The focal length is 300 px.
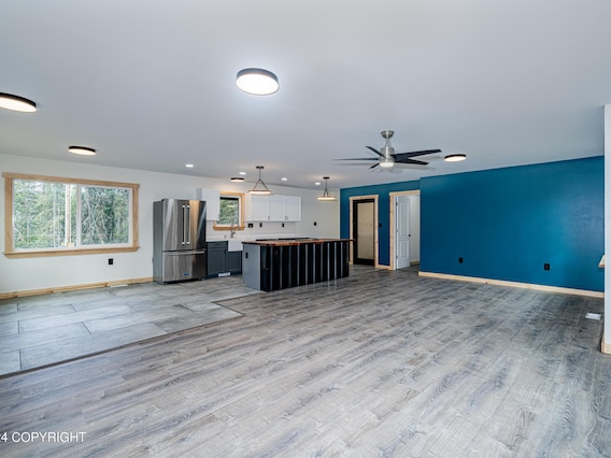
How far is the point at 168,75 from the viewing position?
2.47 m

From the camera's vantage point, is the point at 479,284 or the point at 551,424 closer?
the point at 551,424

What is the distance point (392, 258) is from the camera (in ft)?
28.3

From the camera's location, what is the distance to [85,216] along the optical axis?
6267 millimetres

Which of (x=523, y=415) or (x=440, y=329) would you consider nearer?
(x=523, y=415)

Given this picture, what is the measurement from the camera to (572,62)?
2.20 m

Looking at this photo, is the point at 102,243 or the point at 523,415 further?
the point at 102,243

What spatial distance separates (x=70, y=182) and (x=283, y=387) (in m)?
6.06

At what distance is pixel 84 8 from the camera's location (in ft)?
5.54

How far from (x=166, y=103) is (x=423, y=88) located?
2.45 metres

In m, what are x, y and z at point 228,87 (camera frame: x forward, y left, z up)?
(2.66, 0.66, 1.23)

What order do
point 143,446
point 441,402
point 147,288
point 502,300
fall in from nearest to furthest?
1. point 143,446
2. point 441,402
3. point 502,300
4. point 147,288

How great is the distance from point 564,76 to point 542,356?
2.55 meters

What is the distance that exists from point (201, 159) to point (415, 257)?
24.1 ft

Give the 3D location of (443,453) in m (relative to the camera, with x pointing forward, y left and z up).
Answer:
(1.72, -0.79, -1.28)

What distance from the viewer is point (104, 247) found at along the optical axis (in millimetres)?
6388

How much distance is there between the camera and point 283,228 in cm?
957

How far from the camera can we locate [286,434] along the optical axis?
1.90 m

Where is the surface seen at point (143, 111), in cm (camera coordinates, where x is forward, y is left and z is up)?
(327, 171, 125)

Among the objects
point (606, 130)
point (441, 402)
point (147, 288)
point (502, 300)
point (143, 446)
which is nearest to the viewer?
point (143, 446)

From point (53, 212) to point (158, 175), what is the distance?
2049 mm

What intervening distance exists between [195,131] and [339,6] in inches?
112

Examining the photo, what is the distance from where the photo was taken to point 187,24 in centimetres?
181
